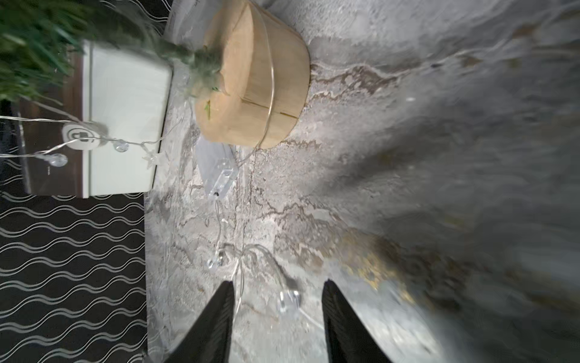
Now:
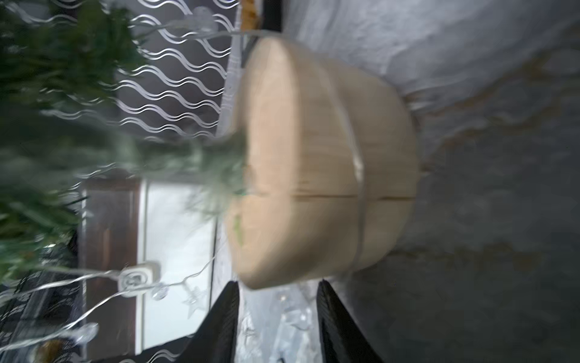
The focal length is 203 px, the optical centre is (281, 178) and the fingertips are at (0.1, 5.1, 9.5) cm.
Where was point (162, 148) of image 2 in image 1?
[172, 47]
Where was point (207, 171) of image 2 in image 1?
[194, 69]
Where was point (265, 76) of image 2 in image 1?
[240, 25]
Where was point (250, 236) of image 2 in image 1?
[215, 114]
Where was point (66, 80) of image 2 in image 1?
out of view
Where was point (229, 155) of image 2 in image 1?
[211, 64]
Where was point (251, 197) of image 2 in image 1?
[220, 93]
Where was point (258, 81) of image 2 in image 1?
[235, 23]
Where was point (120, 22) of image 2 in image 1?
out of view
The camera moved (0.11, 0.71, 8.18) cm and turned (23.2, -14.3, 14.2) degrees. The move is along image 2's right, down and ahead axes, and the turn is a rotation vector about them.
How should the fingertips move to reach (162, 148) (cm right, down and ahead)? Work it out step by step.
Match in image 1: (172, 47)
Lens distortion: small
Without the rotation = (172, 47) rotated by (-23.2, 14.3, -14.2) degrees = (226, 167)
Shift in x = 226 - 162 = 64 px
Pixels from centre = 226 - 281 = -55 px
Depth = (focal length × move right - pixels from centre × move ahead) / shift = (203 × 0.11 - (-55) × 8.18) / 64 = (22.33 - (-449.9)) / 64 = 472.23 / 64 = 7.4 cm
Right of the camera = (x - centre x) × depth / focal length = (162 - 281) × 7.4 / 203 = -4.3 cm
Down from the camera = (y - centre y) × depth / focal length = (148 - 178) × 7.4 / 203 = -1.1 cm
Offset = (right, down, depth) - fingertips = (-4.3, -1.1, 7.4) - (0.1, 5.1, 9.5) = (-4.4, -6.2, -2.1) cm
Would the fingertips close on that exact spot? no
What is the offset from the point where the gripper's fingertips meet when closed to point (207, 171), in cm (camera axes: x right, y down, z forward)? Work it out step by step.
Match in image 1: (194, 69)
Lens distortion: small
Without the rotation = (194, 69) rotated by (-23.2, 14.3, -14.2) degrees = (244, 178)
Shift in x = 244 - 207 = 37 px
Pixels from centre = 244 - 281 = -37 px
Depth = (focal length × move right - pixels from centre × move ahead) / shift = (203 × 0.11 - (-37) × 8.18) / 37 = (22.33 - (-302.66)) / 37 = 324.99 / 37 = 8.8 cm
Right of the camera = (x - centre x) × depth / focal length = (207 - 281) × 8.8 / 203 = -3.2 cm
Down from the camera = (y - centre y) × depth / focal length = (171 - 178) × 8.8 / 203 = -0.3 cm
Offset = (right, down, depth) - fingertips = (-3.2, -0.3, 8.8) - (0.1, 5.1, 9.5) = (-3.3, -5.4, -0.7) cm
Would the fingertips close on that exact spot? no
